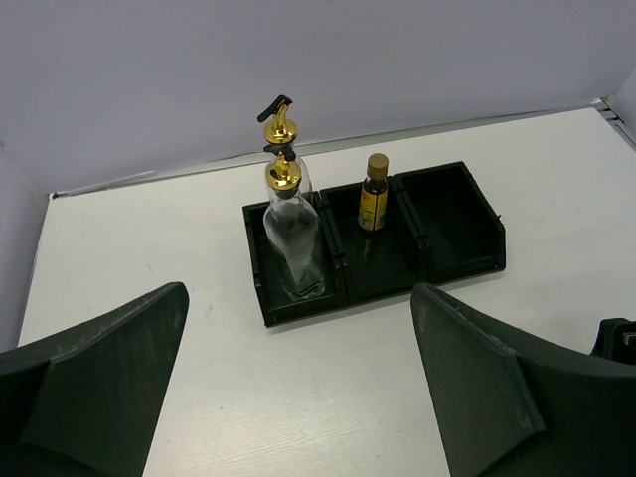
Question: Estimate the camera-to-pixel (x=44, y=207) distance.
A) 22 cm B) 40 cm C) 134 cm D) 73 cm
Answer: D

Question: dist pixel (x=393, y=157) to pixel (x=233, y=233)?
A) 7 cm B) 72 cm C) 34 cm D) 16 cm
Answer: C

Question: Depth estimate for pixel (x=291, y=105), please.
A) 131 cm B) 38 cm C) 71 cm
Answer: C

